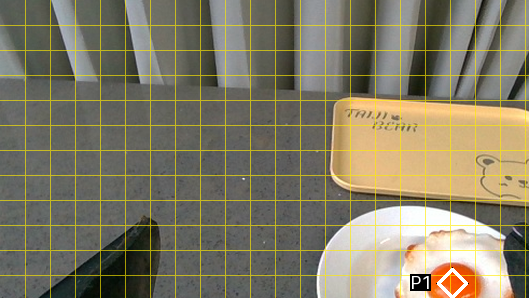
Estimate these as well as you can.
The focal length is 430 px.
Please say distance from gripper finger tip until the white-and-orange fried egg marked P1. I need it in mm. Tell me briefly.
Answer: I estimate 274 mm.
